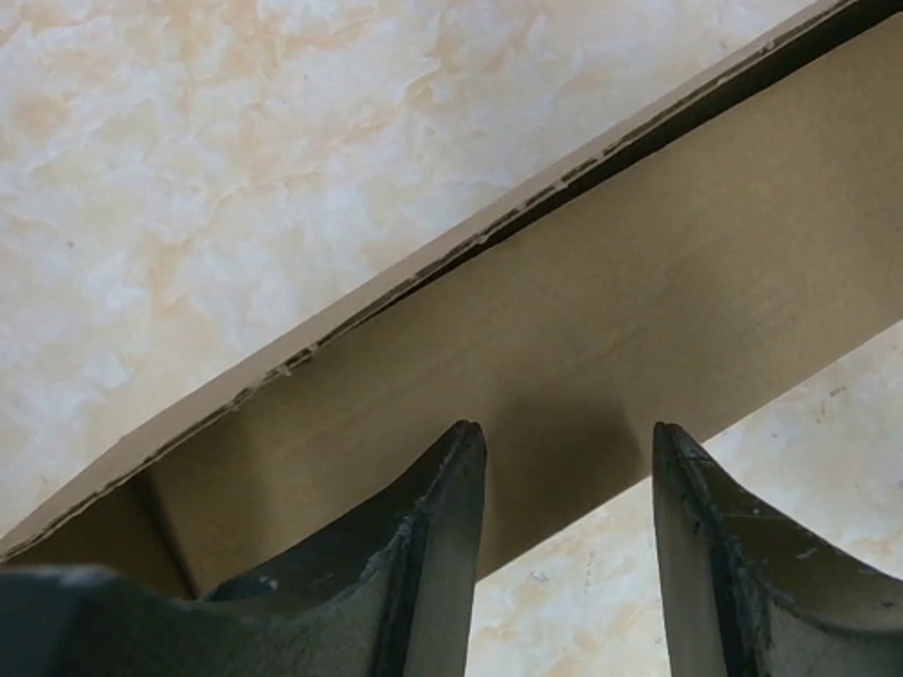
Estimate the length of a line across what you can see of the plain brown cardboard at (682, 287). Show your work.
True size ~ 5.9 cm
Edge pixels: (615, 177), (755, 406)
Size in the image = sqrt((755 - 615)**2 + (406 - 177)**2) = 268 px
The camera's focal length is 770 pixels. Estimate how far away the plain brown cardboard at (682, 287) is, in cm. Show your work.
Depth = focal length * true size / size in the image = 770 * 5.9 / 268 = 17.0 cm
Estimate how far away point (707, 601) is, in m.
0.088
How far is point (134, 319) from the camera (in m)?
0.357
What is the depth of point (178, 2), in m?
0.387
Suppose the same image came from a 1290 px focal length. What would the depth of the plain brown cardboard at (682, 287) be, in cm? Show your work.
Depth = focal length * true size / size in the image = 1290 * 5.9 / 268 = 28.4 cm
